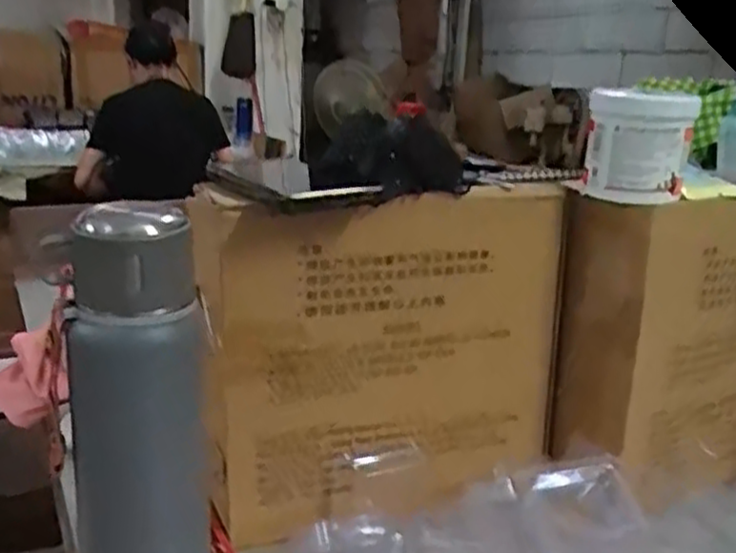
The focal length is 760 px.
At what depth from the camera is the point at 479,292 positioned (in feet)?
1.987

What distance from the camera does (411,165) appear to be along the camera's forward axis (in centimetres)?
55.6

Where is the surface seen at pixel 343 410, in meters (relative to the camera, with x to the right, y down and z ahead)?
(-0.019, 0.105, 0.595)

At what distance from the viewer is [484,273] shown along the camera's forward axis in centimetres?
60.3

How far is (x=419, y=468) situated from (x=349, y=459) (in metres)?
0.067

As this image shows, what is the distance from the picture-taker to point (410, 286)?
581mm

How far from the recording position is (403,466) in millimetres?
630

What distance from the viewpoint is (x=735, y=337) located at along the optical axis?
65.6 cm

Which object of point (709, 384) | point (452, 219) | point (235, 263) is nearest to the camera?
point (235, 263)

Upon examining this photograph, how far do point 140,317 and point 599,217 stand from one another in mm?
362

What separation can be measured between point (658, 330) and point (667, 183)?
116 mm

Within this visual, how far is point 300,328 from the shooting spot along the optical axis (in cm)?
56.6

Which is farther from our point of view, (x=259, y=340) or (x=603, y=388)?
(x=603, y=388)

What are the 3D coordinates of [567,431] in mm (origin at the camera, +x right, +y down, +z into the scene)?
(172, 134, 656)

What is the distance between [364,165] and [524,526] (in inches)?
11.79

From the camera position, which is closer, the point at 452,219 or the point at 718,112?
the point at 452,219

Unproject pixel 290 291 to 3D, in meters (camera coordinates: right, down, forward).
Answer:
(-0.056, 0.011, 0.551)

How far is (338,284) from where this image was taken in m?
0.564

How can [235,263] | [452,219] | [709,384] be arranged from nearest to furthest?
[235,263] → [452,219] → [709,384]

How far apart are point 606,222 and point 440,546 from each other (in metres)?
0.286

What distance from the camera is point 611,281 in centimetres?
60.2

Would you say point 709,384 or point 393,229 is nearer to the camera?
point 393,229

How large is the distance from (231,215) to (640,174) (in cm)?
29.9
